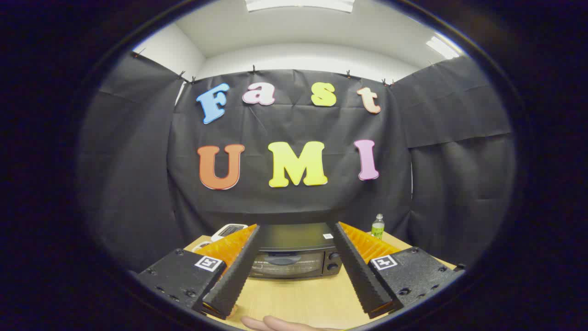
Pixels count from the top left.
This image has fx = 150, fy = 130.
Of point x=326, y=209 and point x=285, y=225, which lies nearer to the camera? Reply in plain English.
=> That's point x=285, y=225.
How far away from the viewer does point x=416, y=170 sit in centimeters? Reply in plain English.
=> Looks like 91.3 cm.
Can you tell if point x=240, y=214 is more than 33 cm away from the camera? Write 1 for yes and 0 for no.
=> 1
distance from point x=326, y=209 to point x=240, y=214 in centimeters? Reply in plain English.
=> Around 51.8 cm, point to point.
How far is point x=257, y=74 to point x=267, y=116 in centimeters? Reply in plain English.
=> Approximately 58.8 cm.
